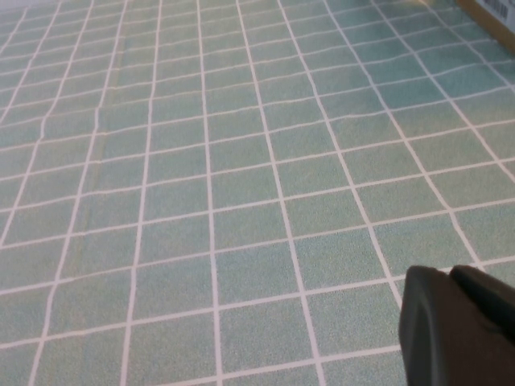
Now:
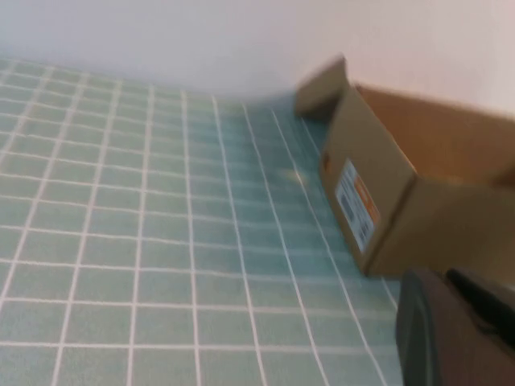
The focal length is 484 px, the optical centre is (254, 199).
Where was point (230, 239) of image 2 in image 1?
[359, 81]
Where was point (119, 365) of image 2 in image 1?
[274, 218]
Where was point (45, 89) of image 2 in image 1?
[131, 7]
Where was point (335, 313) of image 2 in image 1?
[512, 118]
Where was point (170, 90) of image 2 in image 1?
out of view
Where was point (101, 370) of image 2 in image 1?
[257, 226]
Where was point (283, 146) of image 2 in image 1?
out of view
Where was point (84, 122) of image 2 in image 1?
[175, 23]
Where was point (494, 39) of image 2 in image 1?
out of view
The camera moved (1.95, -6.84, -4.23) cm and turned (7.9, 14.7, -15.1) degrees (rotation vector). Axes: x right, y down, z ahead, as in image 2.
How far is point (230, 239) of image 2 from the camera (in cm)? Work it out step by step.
Same point in image 1: (359, 81)
Lens distortion: small
Corrected for the turn = (359, 81) rotated by (-7.9, -14.7, 15.1) degrees = (251, 165)
Shift in y = 165 - 239 = -74 px
Pixels from centre = 165 - 199 = -34 px
Depth = (focal length * move down - pixels from centre * move ahead) / shift = (484 * (-6.84) - (-34) * (-4.23)) / (-74) = (-3310.56 - 143.82) / (-74) = -3454.38 / (-74) = 46.7 cm
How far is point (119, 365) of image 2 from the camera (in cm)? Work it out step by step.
Same point in image 1: (274, 218)
Lens distortion: small
Corrected for the turn = (274, 218) rotated by (-7.9, -14.7, 15.1) degrees = (134, 274)
Shift in y = 274 - 365 = -91 px
Pixels from centre = 274 - 199 = 75 px
Depth = (focal length * move down - pixels from centre * move ahead) / shift = (484 * (-6.84) - 75 * (-4.23)) / (-91) = (-3310.56 - (-317.25)) / (-91) = -2993.31 / (-91) = 32.9 cm
